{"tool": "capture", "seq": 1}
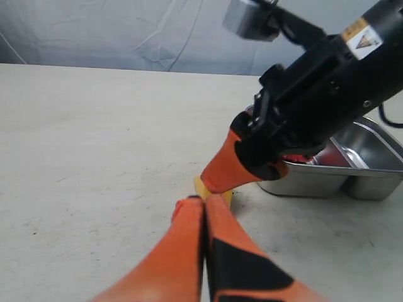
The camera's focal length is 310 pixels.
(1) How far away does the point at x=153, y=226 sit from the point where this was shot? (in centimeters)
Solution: ~33.4 cm
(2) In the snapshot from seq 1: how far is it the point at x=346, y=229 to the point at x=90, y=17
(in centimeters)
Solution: ~59.5 cm
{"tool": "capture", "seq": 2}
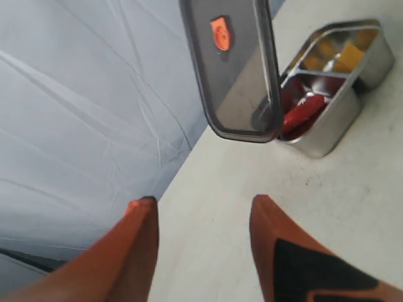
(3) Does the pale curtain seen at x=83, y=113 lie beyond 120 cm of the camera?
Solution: No
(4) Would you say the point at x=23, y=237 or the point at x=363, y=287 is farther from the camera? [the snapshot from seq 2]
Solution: The point at x=23, y=237
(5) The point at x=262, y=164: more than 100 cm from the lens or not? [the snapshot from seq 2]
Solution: No
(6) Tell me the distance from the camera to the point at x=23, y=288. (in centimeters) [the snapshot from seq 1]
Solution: ~26.2 cm
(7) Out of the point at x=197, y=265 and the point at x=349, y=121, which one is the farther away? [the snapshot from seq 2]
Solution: The point at x=197, y=265
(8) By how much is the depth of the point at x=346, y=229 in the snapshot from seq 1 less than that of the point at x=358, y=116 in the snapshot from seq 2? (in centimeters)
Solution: 7.3 cm
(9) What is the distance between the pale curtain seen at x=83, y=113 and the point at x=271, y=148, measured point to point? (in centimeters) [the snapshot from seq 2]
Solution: ~43.1 cm
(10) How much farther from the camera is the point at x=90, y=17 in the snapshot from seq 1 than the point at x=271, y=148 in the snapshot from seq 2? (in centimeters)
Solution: 8.3 cm
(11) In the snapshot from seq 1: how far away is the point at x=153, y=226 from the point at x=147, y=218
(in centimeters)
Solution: ~1.3 cm
